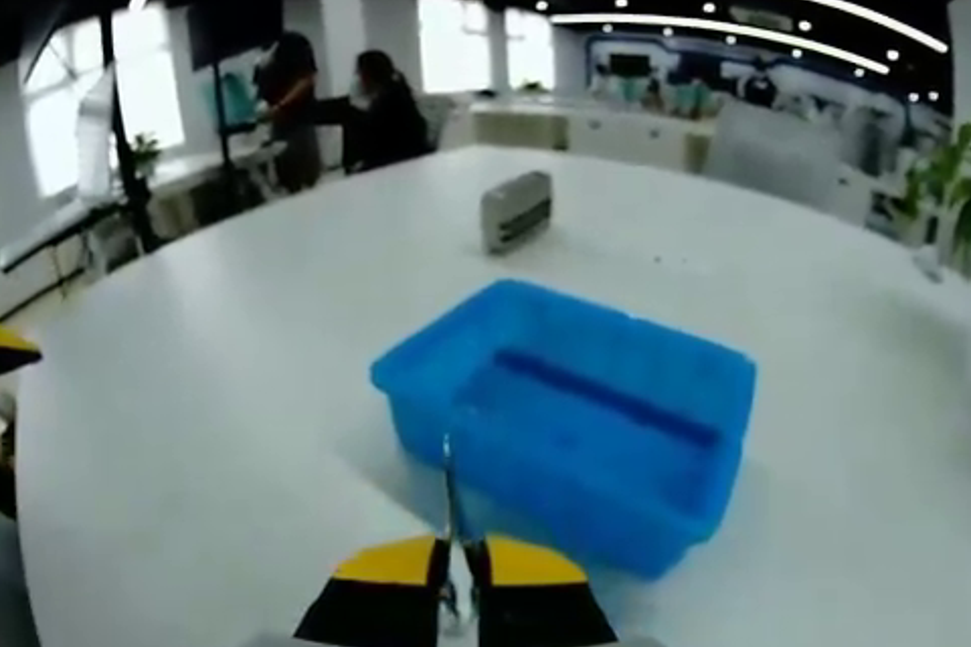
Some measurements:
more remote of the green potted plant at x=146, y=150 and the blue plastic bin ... The green potted plant.
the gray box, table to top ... 7 centimetres.
